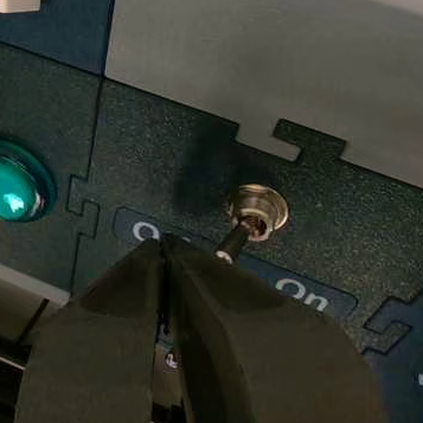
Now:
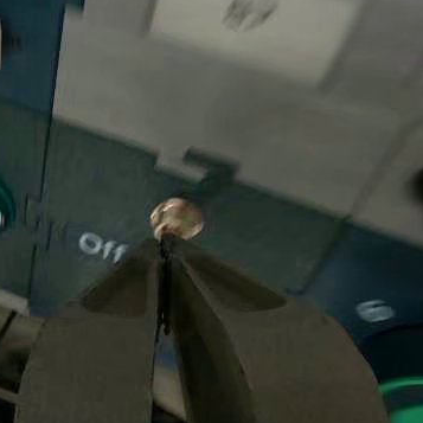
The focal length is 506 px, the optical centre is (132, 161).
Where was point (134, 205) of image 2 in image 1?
[202, 189]
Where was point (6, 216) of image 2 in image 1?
[46, 198]
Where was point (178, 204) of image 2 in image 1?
[257, 191]
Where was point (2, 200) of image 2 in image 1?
[42, 180]
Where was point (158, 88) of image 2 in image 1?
[245, 40]
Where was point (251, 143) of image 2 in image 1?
[367, 115]
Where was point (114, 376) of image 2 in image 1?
on the gripper
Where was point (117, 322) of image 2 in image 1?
on the gripper
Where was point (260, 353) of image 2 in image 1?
on the gripper
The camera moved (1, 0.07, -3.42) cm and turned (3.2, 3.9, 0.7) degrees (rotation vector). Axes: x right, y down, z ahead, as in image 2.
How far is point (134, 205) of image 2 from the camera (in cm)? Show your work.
Match in image 1: (202, 189)
Lens distortion: small
With the camera's turn undone = (202, 189) rotated by (-3.2, -3.9, -0.7) degrees = (168, 217)
Shift in x = 168 - 134 = 34 px
Pixels from centre = 168 - 132 = 36 px
Depth = (focal length · move right - pixels from centre · move ahead) / shift = (506 · 1 - 36 · (-3.42)) / 34 = (506 - (-123.12)) / 34 = 629.12 / 34 = 18.5 cm
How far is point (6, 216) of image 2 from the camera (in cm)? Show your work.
Match in image 1: (46, 198)
Lens distortion: small
With the camera's turn undone = (46, 198) rotated by (-3.2, -3.9, -0.7) degrees = (10, 229)
Shift in y = 229 - 216 = 13 px
Pixels from centre = 229 - 161 = 68 px
Depth = (focal length · move down - pixels from centre · move ahead) / shift = (506 · 0.07 - 68 · (-3.42)) / 13 = (35.42 - (-232.56)) / 13 = 267.98 / 13 = 20.6 cm
